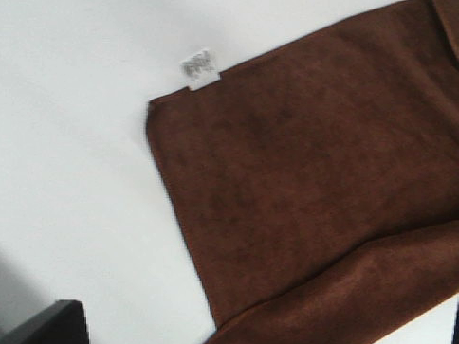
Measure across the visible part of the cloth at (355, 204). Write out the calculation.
True size: about 23.8 cm
Endpoints: (270, 51), (417, 315)
Apparent size = sqrt((417 - 270)^2 + (315 - 51)^2) = 302 px
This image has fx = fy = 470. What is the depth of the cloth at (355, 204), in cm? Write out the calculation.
Distance from the camera = focal length * true size / apparent size = 470 * 23.8 / 302 = 37.0 cm
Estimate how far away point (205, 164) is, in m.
0.375
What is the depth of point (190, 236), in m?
0.373
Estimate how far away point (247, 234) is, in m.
0.372
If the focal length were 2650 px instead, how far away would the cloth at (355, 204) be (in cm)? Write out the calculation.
Distance from the camera = focal length * true size / apparent size = 2650 * 23.8 / 302 = 208.8 cm
